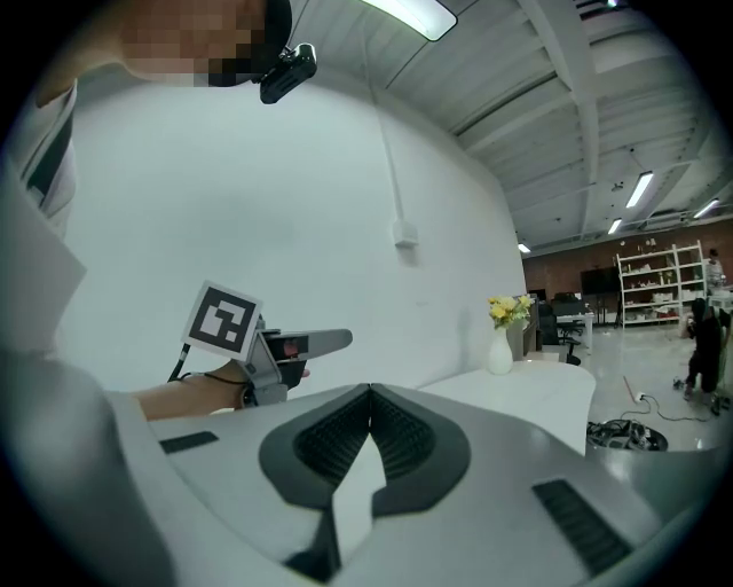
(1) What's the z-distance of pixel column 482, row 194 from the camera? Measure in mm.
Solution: About 1236 millimetres from the camera.
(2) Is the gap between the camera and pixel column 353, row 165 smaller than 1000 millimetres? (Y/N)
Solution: Y
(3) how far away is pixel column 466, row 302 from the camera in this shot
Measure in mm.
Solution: It's roughly 837 millimetres from the lens.
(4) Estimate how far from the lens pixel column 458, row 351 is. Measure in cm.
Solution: It's roughly 76.7 centimetres from the lens.
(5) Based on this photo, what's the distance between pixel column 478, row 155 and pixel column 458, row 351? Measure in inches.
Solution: 82.5 inches or so.
